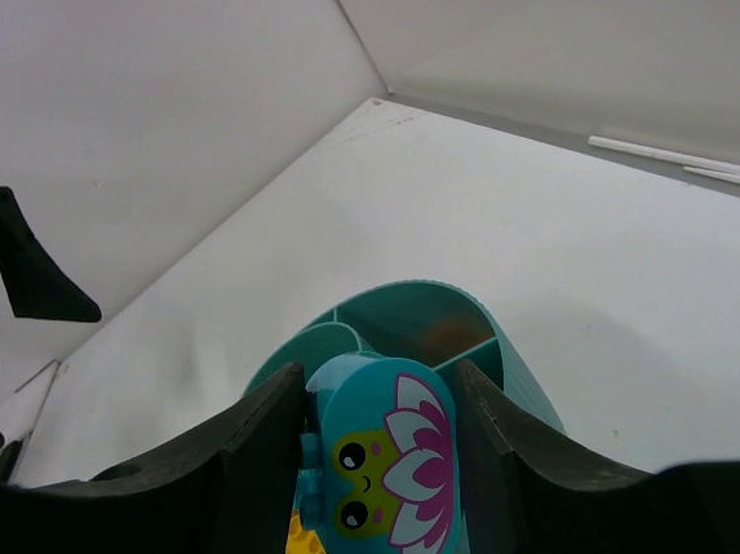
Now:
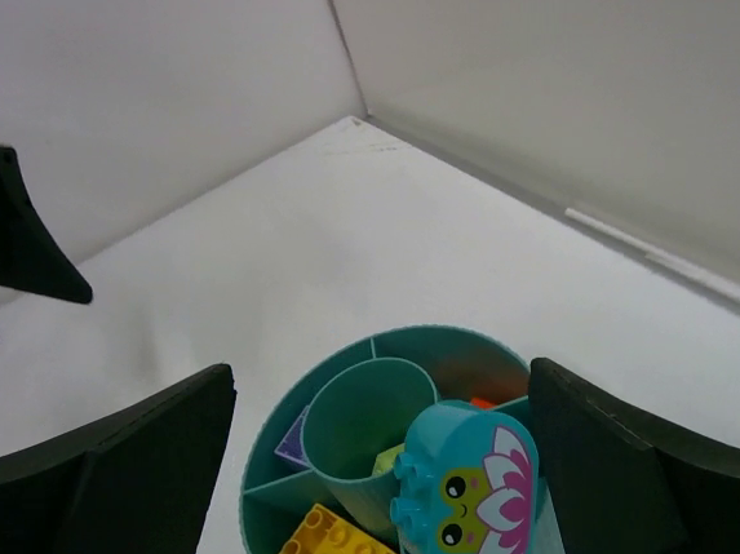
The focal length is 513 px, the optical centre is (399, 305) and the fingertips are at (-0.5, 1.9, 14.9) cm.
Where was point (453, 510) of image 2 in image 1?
[353, 485]
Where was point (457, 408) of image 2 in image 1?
[355, 358]
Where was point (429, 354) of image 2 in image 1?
[405, 316]
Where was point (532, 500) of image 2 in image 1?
[454, 462]
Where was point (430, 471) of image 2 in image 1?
[321, 440]
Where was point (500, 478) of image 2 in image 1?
[409, 438]
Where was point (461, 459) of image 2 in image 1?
[356, 420]
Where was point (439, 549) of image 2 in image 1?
[339, 535]
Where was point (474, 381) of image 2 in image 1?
[462, 338]
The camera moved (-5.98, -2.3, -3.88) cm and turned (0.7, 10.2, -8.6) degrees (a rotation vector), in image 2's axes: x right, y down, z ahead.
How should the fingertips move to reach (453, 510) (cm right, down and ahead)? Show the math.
Match in image 1: (353, 485)
Lens distortion: small
Without the rotation = (353, 485) rotated by (-0.7, -10.2, 8.6) degrees = (230, 483)
Shift in x = 230 − 453 = -223 px
Pixels from centre = 230 − 399 = -169 px
Depth = (focal length × move right − pixels from centre × move ahead) / shift = (513 × (-5.98) − (-169) × (-3.88)) / (-223) = (-3067.74 − 655.72) / (-223) = -3723.46 / (-223) = 16.7 cm
Right of the camera = (x − centre x) × depth / focal length = (453 − 399) × 16.7 / 513 = 1.8 cm
Down from the camera = (y − centre y) × depth / focal length = (510 − 305) × 16.7 / 513 = 6.7 cm
From the fingertips = (right, down, depth) − fingertips = (1.8, 6.7, 16.7) − (-0.5, 1.9, 14.9) = (2.3, 4.8, 1.8) cm
Between the fingers? no
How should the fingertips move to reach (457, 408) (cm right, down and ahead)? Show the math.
Match in image 1: (355, 358)
Lens distortion: small
Without the rotation = (355, 358) rotated by (-0.7, -10.2, 8.6) degrees = (252, 352)
Shift in x = 252 − 457 = -205 px
Pixels from centre = 252 − 399 = -147 px
Depth = (focal length × move right − pixels from centre × move ahead) / shift = (513 × (-5.98) − (-147) × (-3.88)) / (-205) = (-3067.74 − 570.36) / (-205) = -3638.1 / (-205) = 17.7 cm
Right of the camera = (x − centre x) × depth / focal length = (457 − 399) × 17.7 / 513 = 2.0 cm
Down from the camera = (y − centre y) × depth / focal length = (408 − 305) × 17.7 / 513 = 3.6 cm
From the fingertips = (right, down, depth) − fingertips = (2.0, 3.6, 17.7) − (-0.5, 1.9, 14.9) = (2.5, 1.7, 2.8) cm
Between the fingers? no
